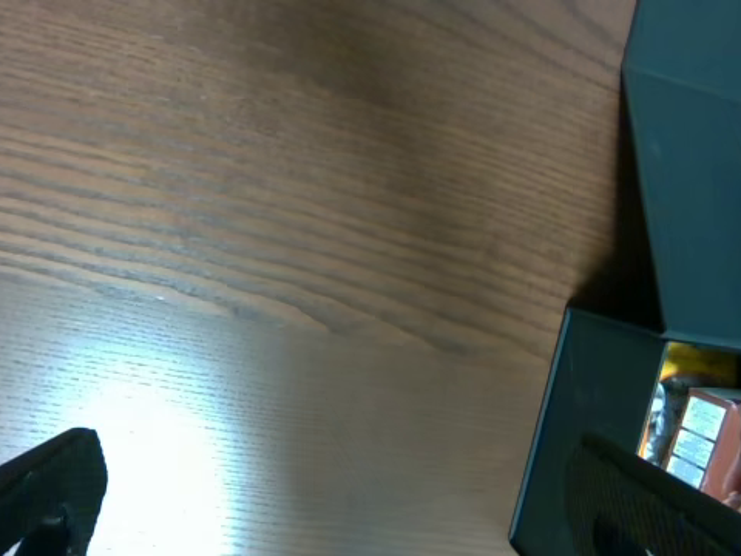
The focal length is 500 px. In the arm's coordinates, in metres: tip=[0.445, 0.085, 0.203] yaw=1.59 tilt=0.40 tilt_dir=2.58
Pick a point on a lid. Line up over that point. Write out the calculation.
Lid: at (721, 61)
Spot straight below the gripper: (247, 291)
Gap right in the image ~ 0.326 m
Gap up in the image ~ 0.156 m
Image right, in the arm's axes = (cos(yaw), sin(yaw)) = (cos(1.59), sin(1.59)) = (-0.019, 1.000)
Image up, in the arm's axes = (-sin(yaw), cos(yaw)) = (-1.000, -0.019)
Move = gap right * image right + gap up * image up = 0.326 * (-0.019, 1.000) + 0.156 * (-1.000, -0.019) = (-0.162, 0.323) m
Goal = tip + move = (0.445, 0.085) + (-0.162, 0.323) = (0.283, 0.408) m
Length of the move = sqrt((-0.162)**2 + 0.323**2) = 0.361 m
Already lined up (within 0.02 m)? 0.361 >= 0.02, so no
